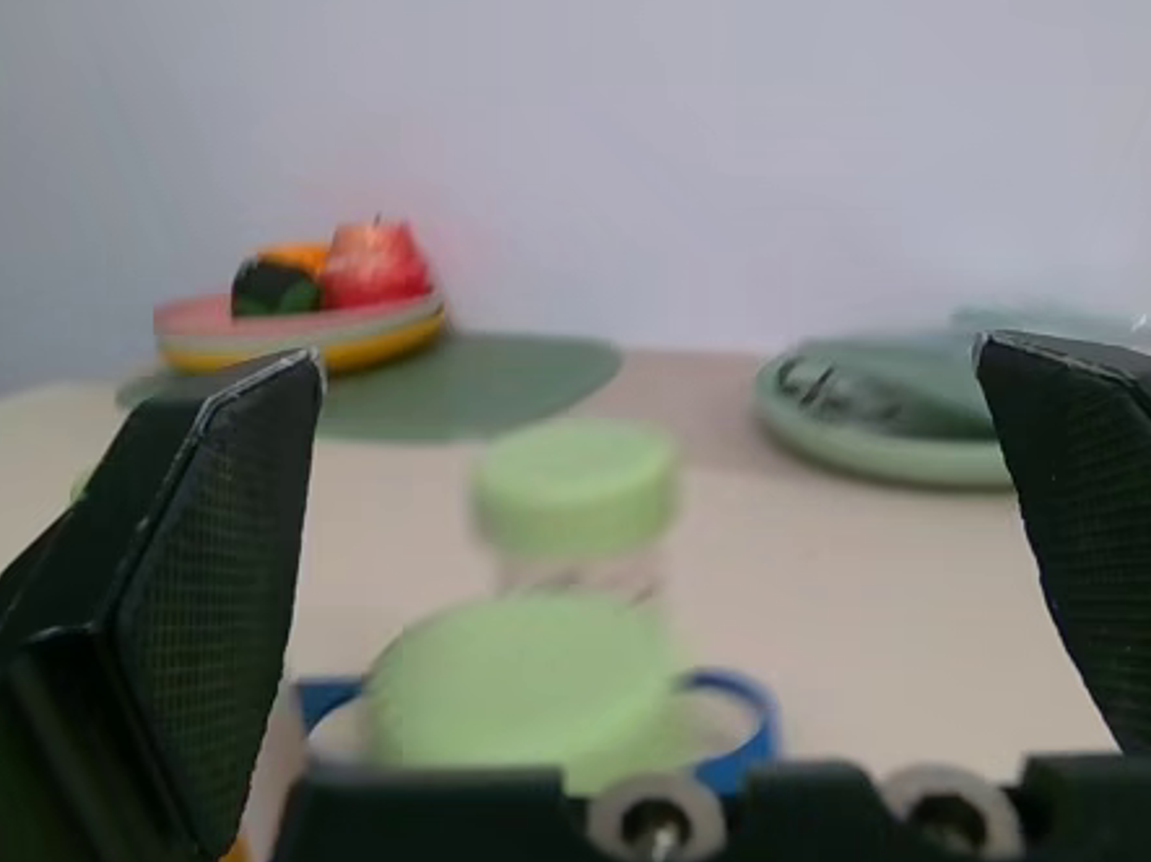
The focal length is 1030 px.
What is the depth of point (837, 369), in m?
0.469
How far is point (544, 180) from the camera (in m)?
0.705
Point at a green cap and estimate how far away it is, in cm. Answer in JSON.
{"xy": [565, 486], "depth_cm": 16.0}
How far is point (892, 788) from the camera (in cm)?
5.0
